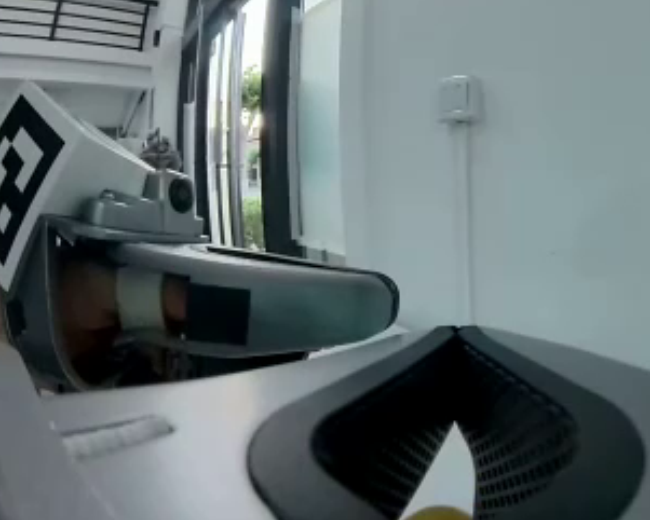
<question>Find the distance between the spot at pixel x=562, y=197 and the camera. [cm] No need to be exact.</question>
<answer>41 cm</answer>
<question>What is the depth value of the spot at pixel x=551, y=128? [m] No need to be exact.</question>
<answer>0.39 m</answer>
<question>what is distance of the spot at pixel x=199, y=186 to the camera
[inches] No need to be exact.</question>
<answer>128 in</answer>
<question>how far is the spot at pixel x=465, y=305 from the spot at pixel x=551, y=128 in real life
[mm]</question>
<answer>385 mm</answer>
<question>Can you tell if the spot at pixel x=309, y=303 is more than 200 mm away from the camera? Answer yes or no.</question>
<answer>no</answer>
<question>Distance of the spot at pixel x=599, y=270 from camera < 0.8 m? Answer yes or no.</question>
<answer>yes</answer>
